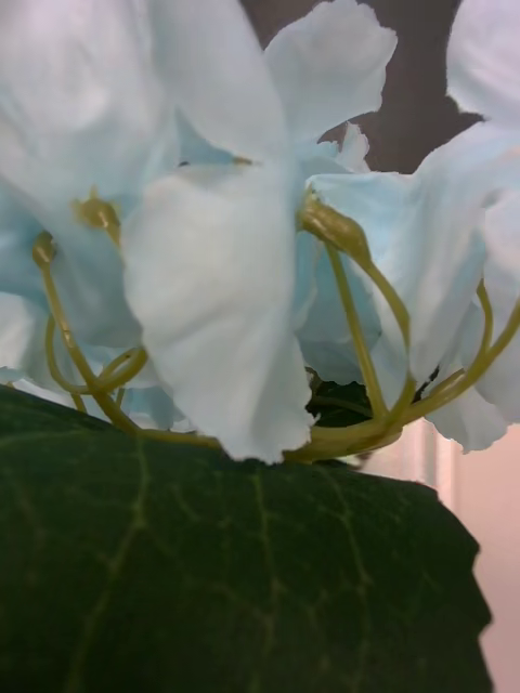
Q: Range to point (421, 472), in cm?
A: Depth: 36.5 centimeters.
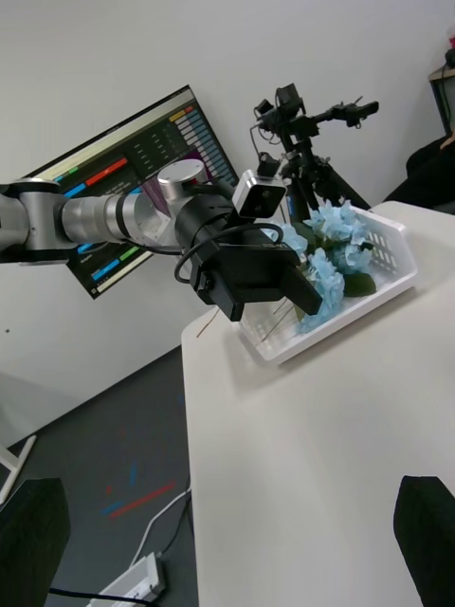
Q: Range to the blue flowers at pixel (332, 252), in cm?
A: Depth: 78.8 centimeters.
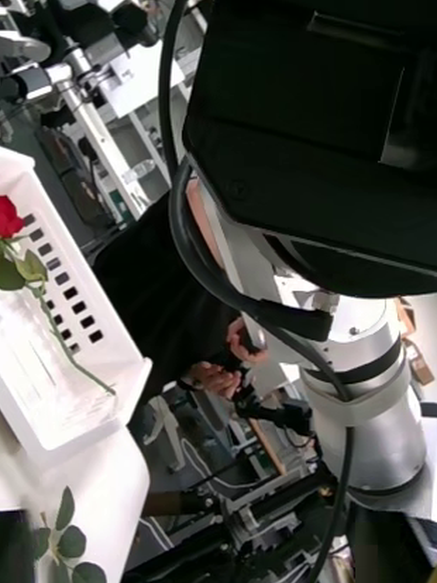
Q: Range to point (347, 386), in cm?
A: Depth: 31.9 centimeters.
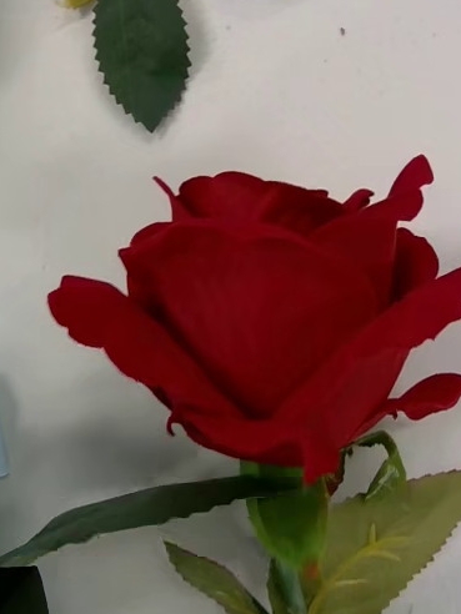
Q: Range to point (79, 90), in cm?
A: Depth: 15.6 centimeters.
